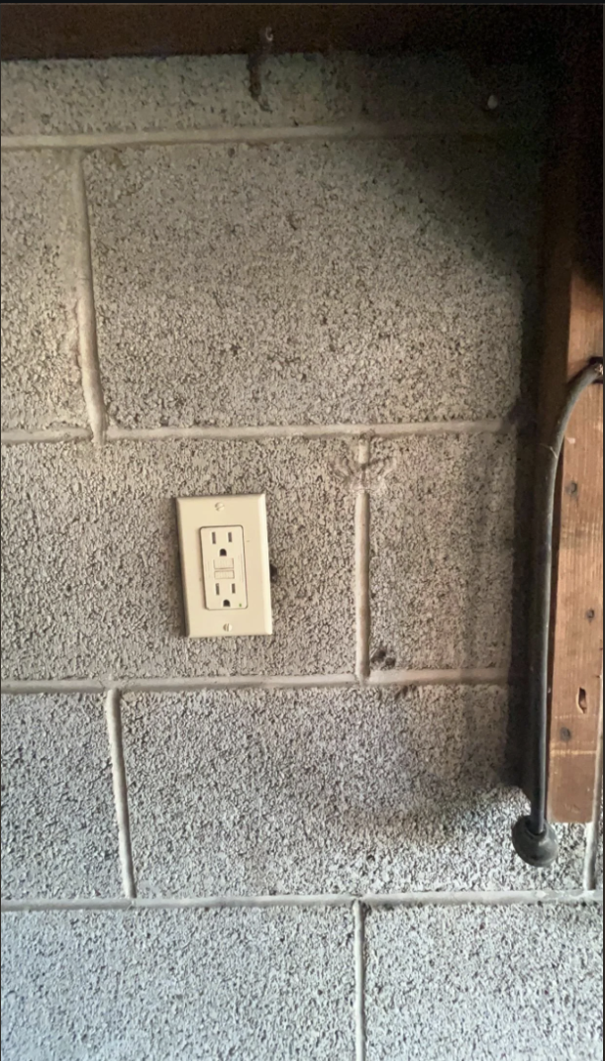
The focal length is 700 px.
Input: Is the wooden plank at (577, 445) small enough across to fit a 3 in opening? Reply YES or NO.
Output: YES
Input: Is the beige outlet cover plate small enough across to fit a 5 in opening? Reply YES or NO.
Output: YES
Input: size check: the beige outlet cover plate or the wooden plank at (577, 445), which wins?
Output: The wooden plank
Input: Next: overall length of the curved black conduit.
Output: 15.4 in
